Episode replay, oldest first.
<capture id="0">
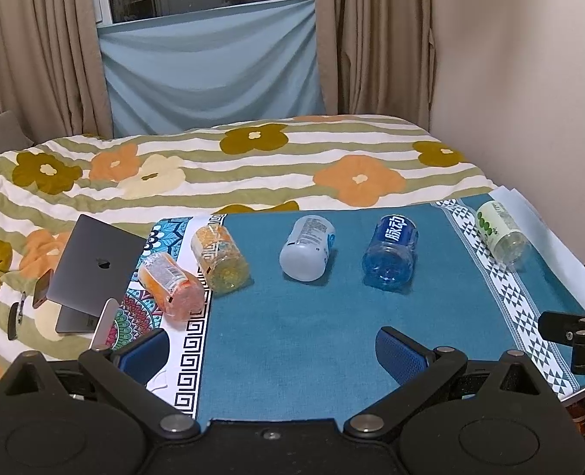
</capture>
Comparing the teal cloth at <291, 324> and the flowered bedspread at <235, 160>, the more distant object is the flowered bedspread.
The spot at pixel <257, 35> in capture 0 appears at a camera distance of one hundred twenty-nine centimetres.
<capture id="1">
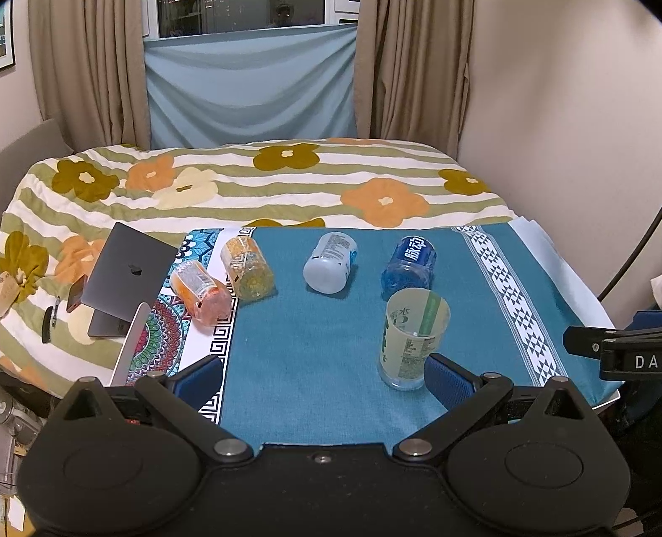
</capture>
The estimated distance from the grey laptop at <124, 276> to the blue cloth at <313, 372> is fifty-two centimetres.
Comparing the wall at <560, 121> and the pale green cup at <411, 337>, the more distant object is the wall.
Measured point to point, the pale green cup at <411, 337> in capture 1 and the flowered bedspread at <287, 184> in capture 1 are eighty-five centimetres apart.
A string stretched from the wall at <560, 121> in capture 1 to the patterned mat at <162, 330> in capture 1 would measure one hundred sixteen centimetres.
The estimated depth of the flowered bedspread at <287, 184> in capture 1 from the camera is one hundred one centimetres.
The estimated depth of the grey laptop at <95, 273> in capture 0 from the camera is sixty centimetres.
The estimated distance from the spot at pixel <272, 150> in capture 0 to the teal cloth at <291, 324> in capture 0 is eighty-three centimetres.
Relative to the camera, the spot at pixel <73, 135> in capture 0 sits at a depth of one hundred twenty-eight centimetres.
